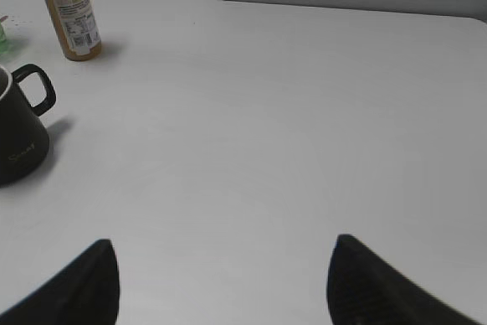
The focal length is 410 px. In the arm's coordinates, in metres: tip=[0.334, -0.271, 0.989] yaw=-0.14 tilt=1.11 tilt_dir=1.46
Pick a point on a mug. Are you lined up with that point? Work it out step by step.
Mug: at (4, 136)
Going straight down, the gripper lands: below the picture
Offset right in the picture ≈ -0.201 m
Offset up in the picture ≈ 0.216 m
Picture right, in the arm's axes = (cos(yaw), sin(yaw)) = (cos(-0.14), sin(-0.14)) = (0.990, -0.140)
Picture up, in the arm's axes = (-sin(yaw), cos(yaw)) = (0.140, 0.990)
Move = offset right × picture right + offset up × picture up = -0.201 × (0.990, -0.140) + 0.216 × (0.140, 0.990) = (-0.169, 0.242) m
Target = tip + move = (0.334, -0.271) + (-0.169, 0.242) = (0.165, -0.029) m
Length of the move = √((-0.169)² + 0.242²) = 0.295 m
Lined up (within 0.02 m)? 0.295 ≥ 0.02, so no
